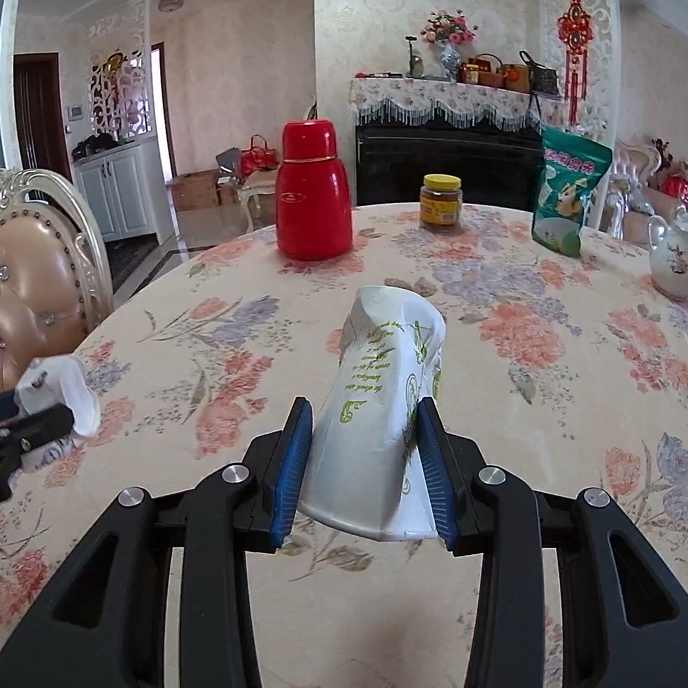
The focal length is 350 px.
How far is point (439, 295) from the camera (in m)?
0.503
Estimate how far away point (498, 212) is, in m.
0.835
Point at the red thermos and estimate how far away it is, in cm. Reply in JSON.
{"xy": [313, 197], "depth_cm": 54.2}
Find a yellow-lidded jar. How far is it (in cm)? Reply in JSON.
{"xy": [441, 202], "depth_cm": 67.2}
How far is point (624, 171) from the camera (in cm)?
224.4
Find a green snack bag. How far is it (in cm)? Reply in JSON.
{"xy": [567, 197], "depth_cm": 57.4}
